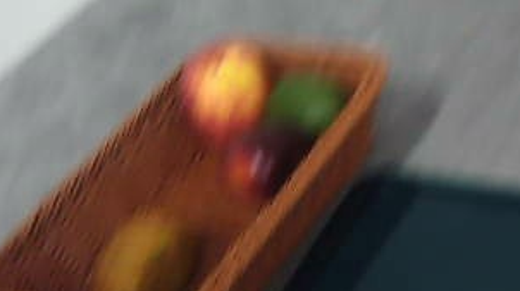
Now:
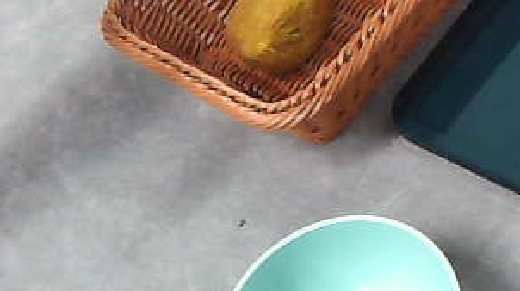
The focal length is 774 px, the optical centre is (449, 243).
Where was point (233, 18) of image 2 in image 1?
[103, 269]
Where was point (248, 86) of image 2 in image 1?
out of view
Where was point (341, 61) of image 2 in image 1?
out of view
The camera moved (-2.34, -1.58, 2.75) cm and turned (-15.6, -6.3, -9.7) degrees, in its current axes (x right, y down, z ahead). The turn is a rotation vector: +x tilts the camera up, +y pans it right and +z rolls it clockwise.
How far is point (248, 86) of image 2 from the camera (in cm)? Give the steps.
Match in image 1: out of view, so can't triangulate
Depth by eye ≈ 51.5 cm
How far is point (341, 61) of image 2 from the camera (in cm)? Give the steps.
Match in image 1: out of view, so can't triangulate
Depth by eye ≈ 43.3 cm
